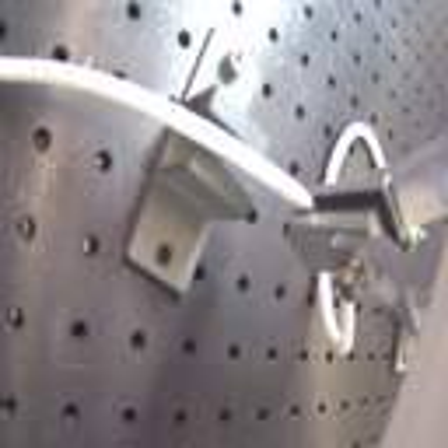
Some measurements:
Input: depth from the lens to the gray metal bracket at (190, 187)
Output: 13.9 centimeters
